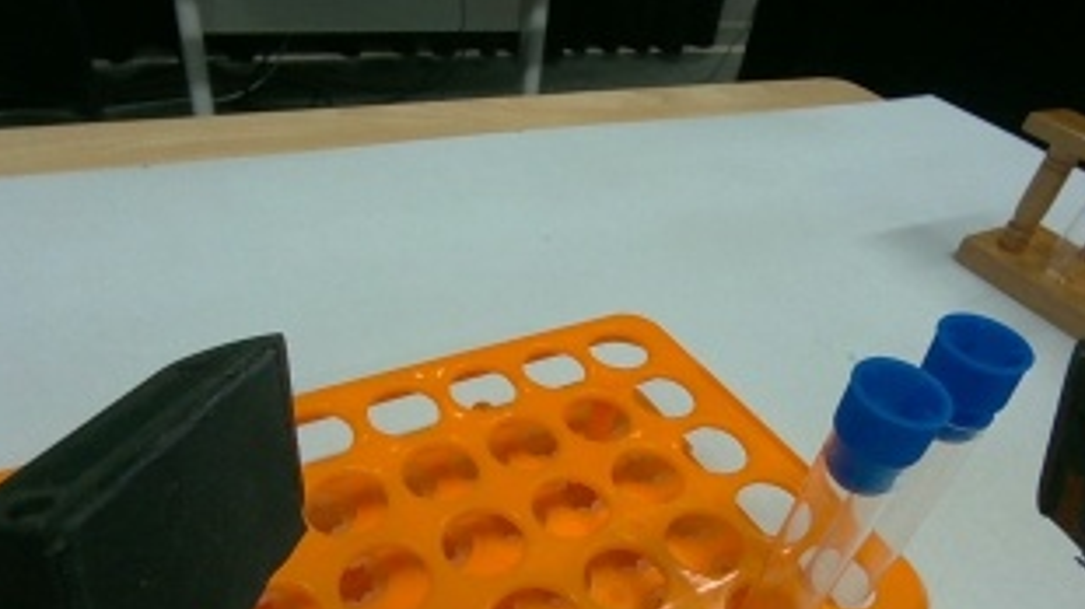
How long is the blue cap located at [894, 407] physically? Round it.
2 cm
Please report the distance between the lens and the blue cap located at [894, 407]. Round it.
13 cm
